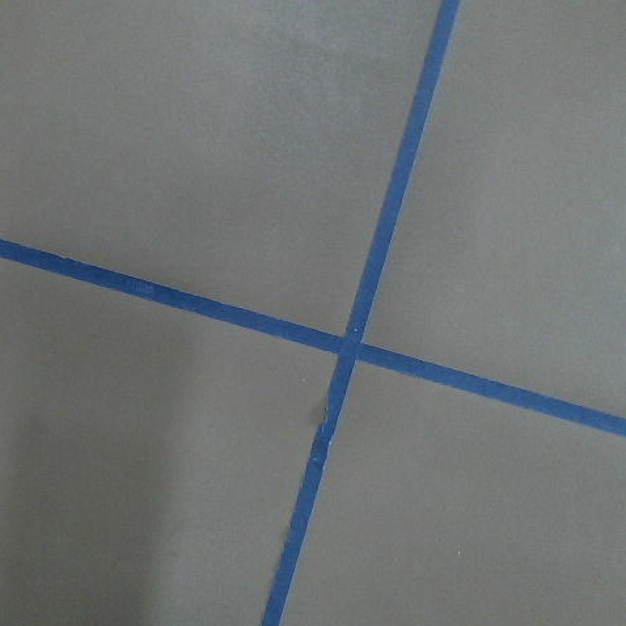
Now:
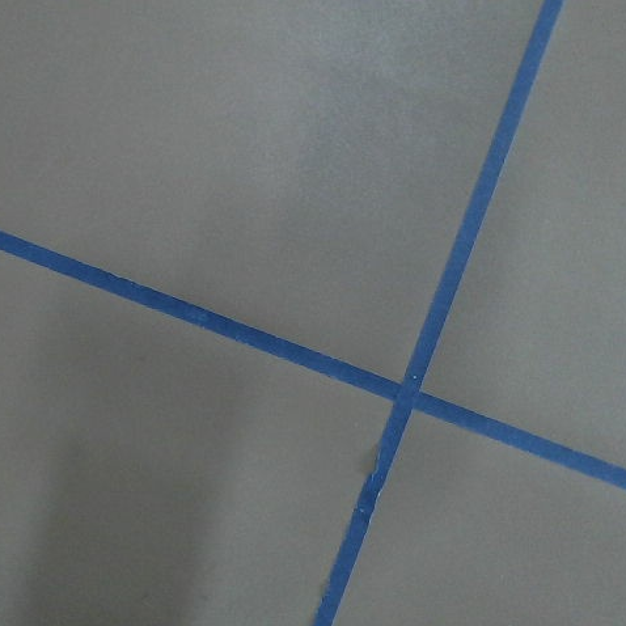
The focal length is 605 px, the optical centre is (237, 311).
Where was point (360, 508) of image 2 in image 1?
[314, 457]
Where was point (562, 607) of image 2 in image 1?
[505, 529]
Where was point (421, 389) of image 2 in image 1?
[362, 341]
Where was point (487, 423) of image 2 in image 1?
[426, 367]
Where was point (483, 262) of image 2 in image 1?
[413, 215]
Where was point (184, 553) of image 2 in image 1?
[151, 514]
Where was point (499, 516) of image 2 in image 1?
[443, 452]
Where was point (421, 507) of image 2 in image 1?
[369, 451]
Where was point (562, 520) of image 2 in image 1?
[501, 451]
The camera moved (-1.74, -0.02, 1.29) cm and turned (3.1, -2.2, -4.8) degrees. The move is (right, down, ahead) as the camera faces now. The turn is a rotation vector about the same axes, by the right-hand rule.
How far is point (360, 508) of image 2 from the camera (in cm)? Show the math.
Same point in image 1: (314, 457)
Lens distortion: small
Without the rotation = (314, 457) rotated by (-3.1, 2.2, 4.8) degrees = (325, 500)
Disparity in x = 325 - 360 = -35 px
Pixels from centre = 325 - 237 = 88 px
Depth = (focal length * move right - pixels from centre * move ahead) / disparity = (605 * (-1.74) - 88 * 1.29) / (-35) = (-1052.7 - 113.52) / (-35) = -1166.22 / (-35) = 33.3 cm
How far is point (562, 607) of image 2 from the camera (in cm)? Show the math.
Same point in image 1: (505, 529)
Lens distortion: small
Without the rotation = (505, 529) rotated by (-3.1, 2.2, 4.8) degrees = (518, 595)
Disparity in x = 518 - 562 = -44 px
Pixels from centre = 518 - 237 = 281 px
Depth = (focal length * move right - pixels from centre * move ahead) / disparity = (605 * (-1.74) - 281 * 1.29) / (-44) = (-1052.7 - 362.49) / (-44) = -1415.19 / (-44) = 32.2 cm
